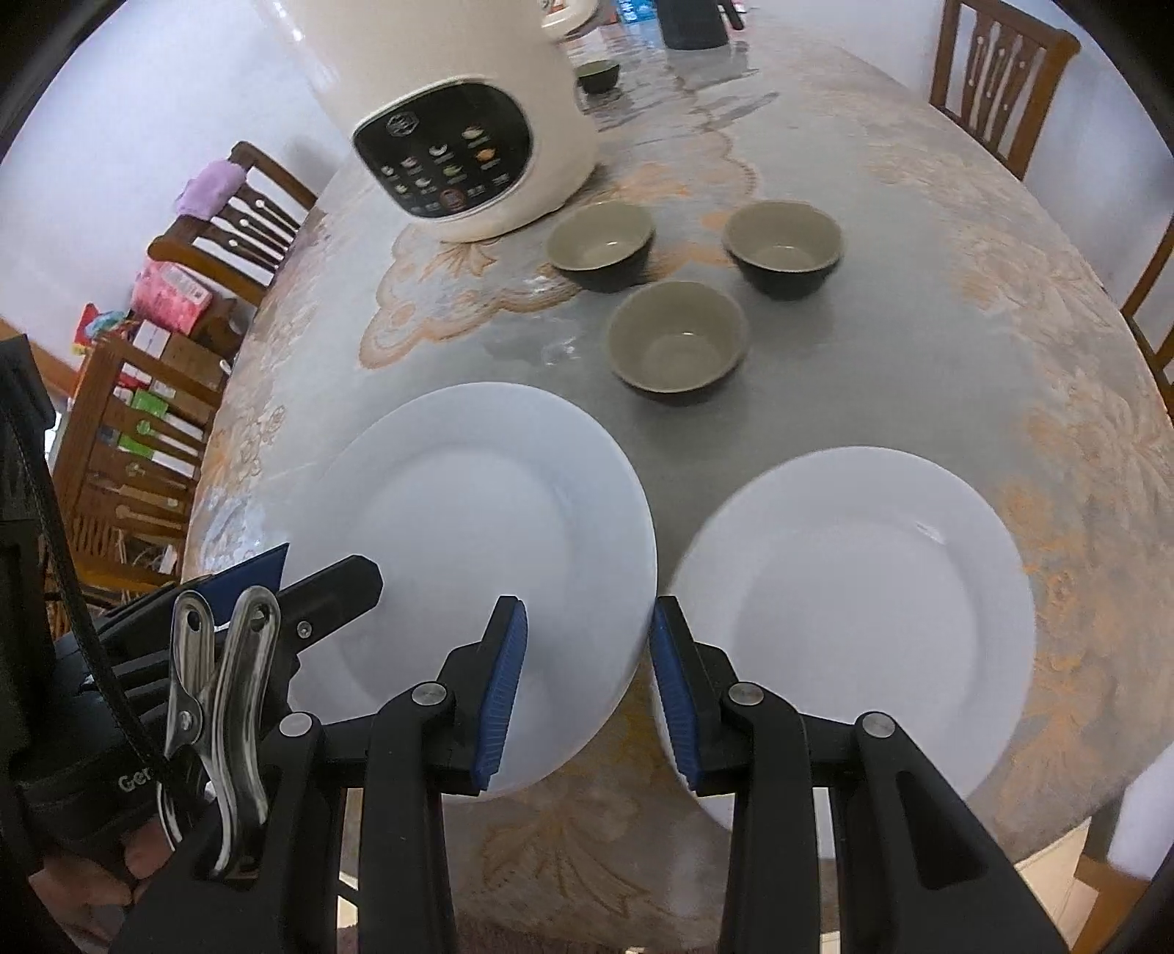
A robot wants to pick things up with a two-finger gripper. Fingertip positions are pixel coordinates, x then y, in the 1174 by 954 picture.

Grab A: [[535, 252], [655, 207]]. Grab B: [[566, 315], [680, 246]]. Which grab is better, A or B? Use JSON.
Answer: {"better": "B", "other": "slips"}

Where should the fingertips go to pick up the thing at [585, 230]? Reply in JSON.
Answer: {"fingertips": [[543, 289], [677, 242]]}

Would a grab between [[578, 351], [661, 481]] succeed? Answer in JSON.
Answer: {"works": false, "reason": "slips"}

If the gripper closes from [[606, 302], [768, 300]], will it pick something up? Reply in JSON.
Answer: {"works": false, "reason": "slips"}

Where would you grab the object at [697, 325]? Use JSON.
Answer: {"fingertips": [[597, 384], [768, 348]]}

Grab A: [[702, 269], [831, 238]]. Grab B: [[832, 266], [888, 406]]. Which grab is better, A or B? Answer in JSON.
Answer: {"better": "A", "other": "finger_hits_object"}

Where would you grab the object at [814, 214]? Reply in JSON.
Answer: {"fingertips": [[707, 263], [858, 280]]}

